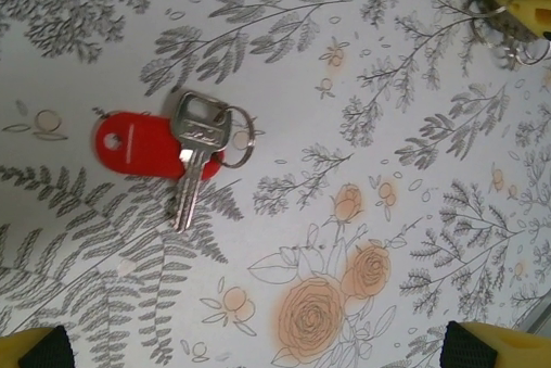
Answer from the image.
[request] If you stood beside the camera facing the same way as the lens, which side is the red-tagged key located at [136, 144] on, left or right?
[reply] Left
[request] To tow the red-tagged key located at [136, 144] toward the nearer side edge of the picture, do you pull it left?
[reply] Yes
